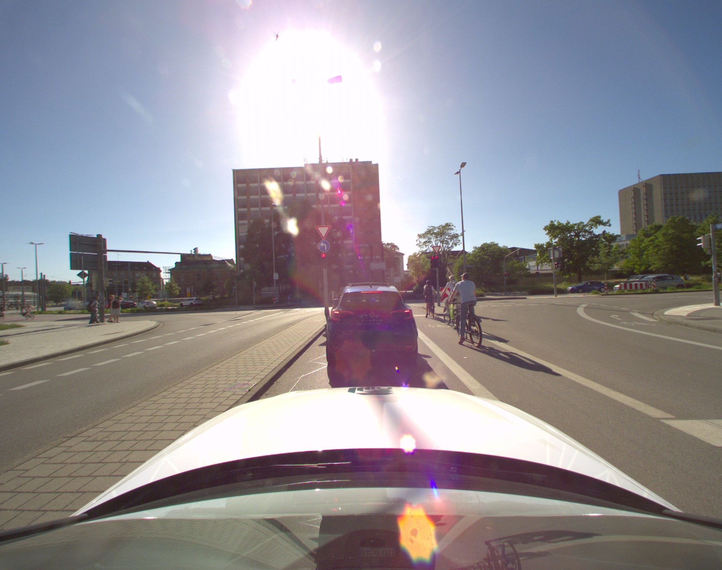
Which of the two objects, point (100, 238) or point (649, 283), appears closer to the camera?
point (100, 238)

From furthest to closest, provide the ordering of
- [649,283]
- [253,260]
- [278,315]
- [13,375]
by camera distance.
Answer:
1. [253,260]
2. [649,283]
3. [278,315]
4. [13,375]

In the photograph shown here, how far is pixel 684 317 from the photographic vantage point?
9.26 meters

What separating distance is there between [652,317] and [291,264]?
46.7m

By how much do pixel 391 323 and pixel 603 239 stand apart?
52313 mm

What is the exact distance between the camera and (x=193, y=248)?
27250 mm

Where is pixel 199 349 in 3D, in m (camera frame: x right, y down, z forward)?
(-4.31, 1.70, 7.34)

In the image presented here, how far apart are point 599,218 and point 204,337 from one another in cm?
5738

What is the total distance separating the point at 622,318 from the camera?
33.8 feet

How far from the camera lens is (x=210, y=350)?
23.3ft

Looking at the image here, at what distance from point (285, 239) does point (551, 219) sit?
46383 mm

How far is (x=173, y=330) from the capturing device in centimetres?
1265

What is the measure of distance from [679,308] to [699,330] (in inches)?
211

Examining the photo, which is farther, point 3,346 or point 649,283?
point 649,283

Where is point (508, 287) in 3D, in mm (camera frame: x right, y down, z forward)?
(24670, 359, 45041)

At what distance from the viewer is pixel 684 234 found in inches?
1804

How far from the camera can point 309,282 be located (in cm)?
5160

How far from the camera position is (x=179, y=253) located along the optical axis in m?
25.3

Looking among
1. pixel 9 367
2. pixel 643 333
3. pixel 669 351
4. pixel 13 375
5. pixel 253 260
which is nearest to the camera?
pixel 669 351

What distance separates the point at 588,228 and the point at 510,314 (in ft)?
154

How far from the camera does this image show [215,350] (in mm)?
7123

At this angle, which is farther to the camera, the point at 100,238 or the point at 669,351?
the point at 100,238

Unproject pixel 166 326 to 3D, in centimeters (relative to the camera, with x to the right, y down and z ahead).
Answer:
(-1033, 218, 1460)
